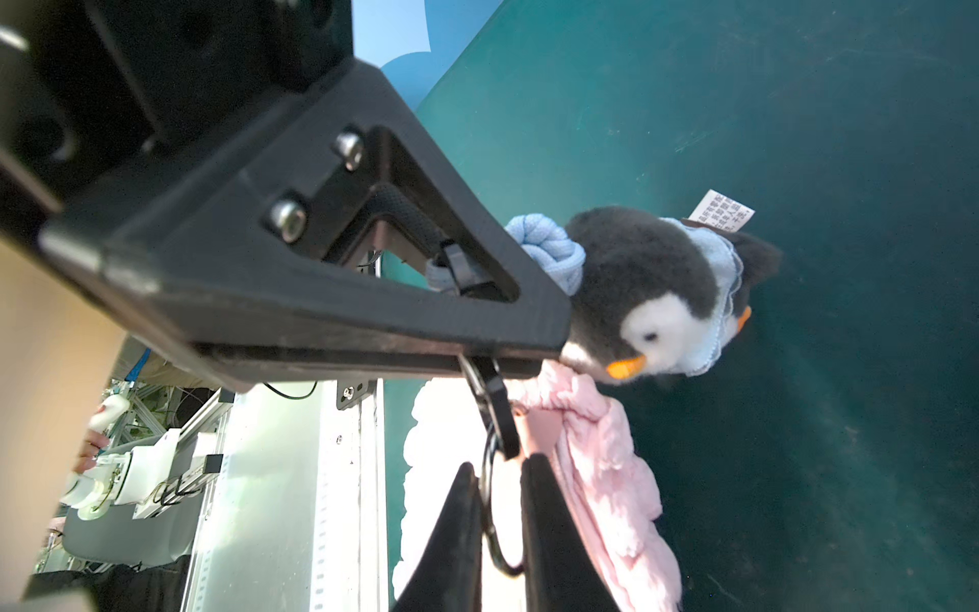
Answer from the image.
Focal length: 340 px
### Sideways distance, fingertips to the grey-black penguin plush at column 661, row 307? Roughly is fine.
0.05m to the right

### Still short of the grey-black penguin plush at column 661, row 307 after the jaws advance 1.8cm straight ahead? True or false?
True

